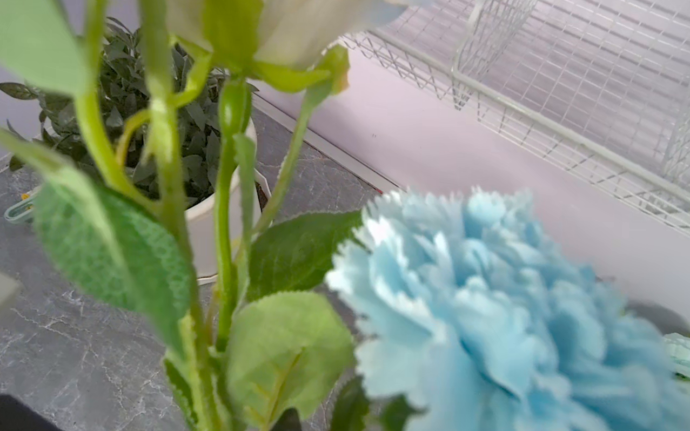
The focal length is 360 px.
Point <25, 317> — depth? 0.403 metres
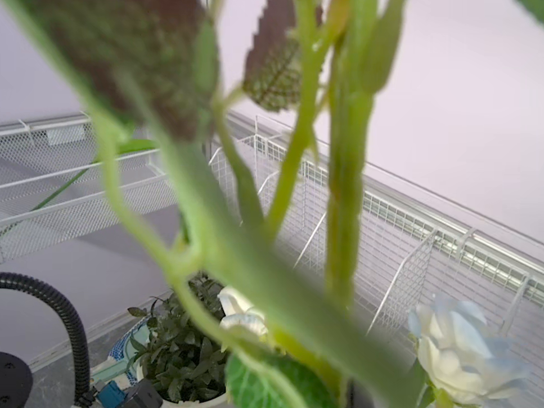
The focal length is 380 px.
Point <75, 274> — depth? 0.775 metres
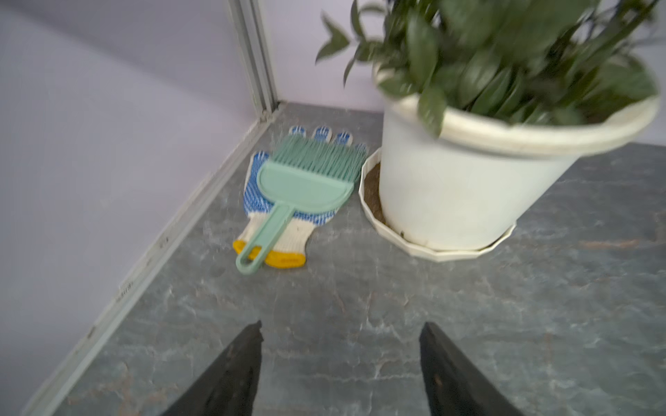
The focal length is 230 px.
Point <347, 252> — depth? 0.234 metres
